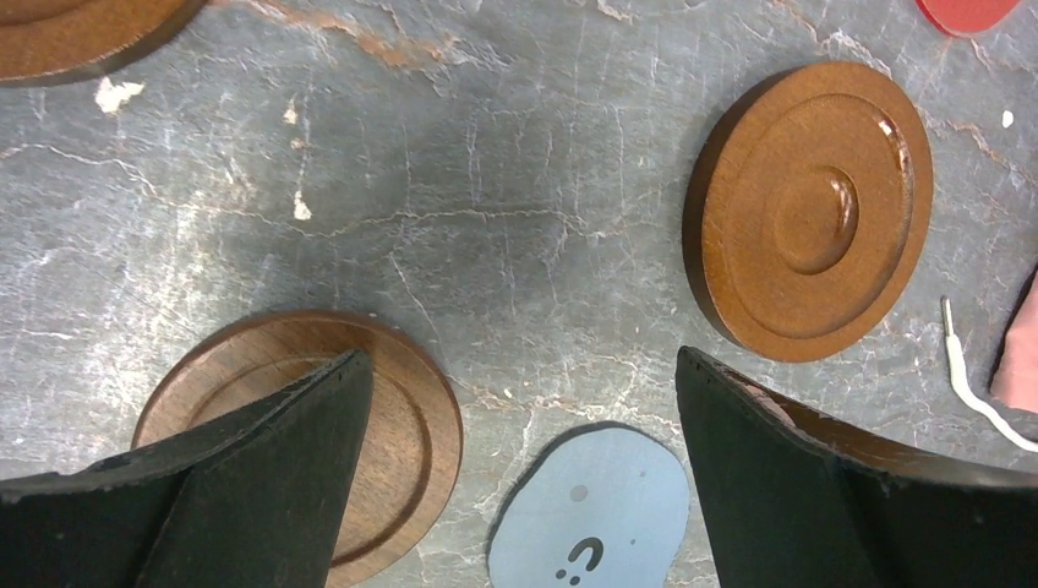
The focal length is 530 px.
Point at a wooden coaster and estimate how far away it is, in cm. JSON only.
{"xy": [809, 201], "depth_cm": 19.4}
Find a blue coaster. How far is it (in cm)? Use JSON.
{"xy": [593, 520], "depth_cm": 19.7}
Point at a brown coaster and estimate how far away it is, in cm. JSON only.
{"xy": [70, 39], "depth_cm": 11.3}
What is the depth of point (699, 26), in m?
0.171
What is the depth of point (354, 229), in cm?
15.0
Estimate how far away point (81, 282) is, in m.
0.131
